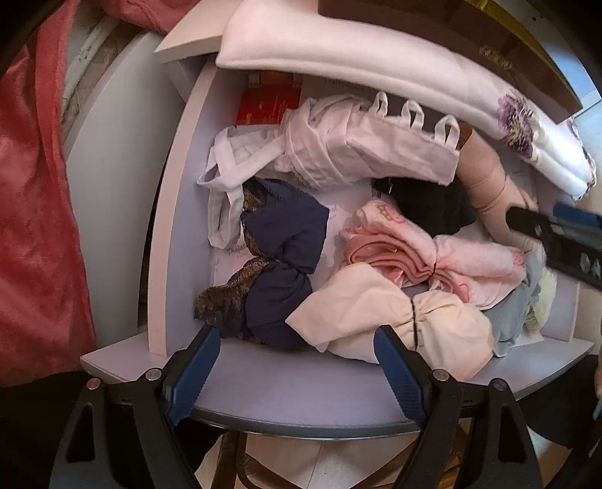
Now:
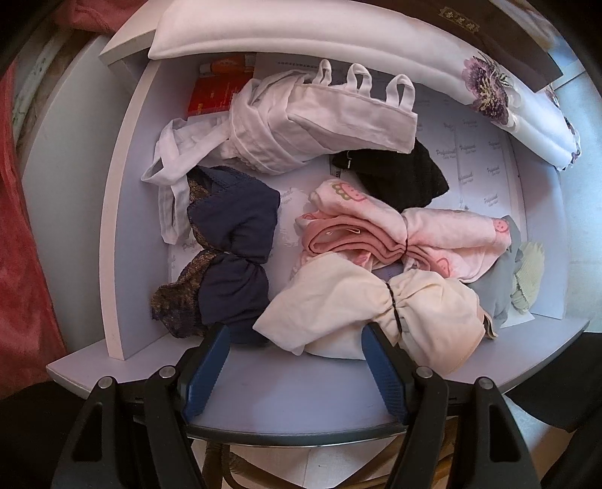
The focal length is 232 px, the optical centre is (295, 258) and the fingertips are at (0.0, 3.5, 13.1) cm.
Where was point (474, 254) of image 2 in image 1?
[492, 283]
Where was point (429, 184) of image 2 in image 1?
[459, 214]
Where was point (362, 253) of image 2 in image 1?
[395, 270]
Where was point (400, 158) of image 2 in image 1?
[437, 189]
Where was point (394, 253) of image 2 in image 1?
[422, 274]
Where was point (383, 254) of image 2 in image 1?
[413, 273]
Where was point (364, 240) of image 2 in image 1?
[399, 258]
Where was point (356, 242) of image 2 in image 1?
[392, 259]
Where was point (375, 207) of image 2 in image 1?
[412, 230]
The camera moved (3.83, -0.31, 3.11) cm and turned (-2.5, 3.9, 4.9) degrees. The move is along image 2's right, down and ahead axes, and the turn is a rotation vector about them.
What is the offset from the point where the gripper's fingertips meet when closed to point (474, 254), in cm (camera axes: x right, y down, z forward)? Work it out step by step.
Match in image 1: (492, 283)
Lens distortion: too large to triangulate
Depth ≈ 15.2 cm
Right of the camera ≈ 15.0 cm
Down from the camera ≈ -0.4 cm
From the fingertips = (right, down, depth) - fingertips = (15.0, -0.4, 15.2) - (0.0, 3.5, 13.1) = (15.0, -3.9, 2.1) cm
Would the fingertips close on that exact spot? no
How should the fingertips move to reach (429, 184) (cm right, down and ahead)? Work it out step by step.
Match in image 1: (459, 214)
Lens distortion: too large to triangulate
Depth ≈ 16.3 cm
Right of the camera ≈ 11.2 cm
Down from the camera ≈ -6.2 cm
From the fingertips = (right, down, depth) - fingertips = (11.2, -6.2, 16.3) - (0.0, 3.5, 13.1) = (11.2, -9.7, 3.2) cm
Would the fingertips close on that exact spot? no
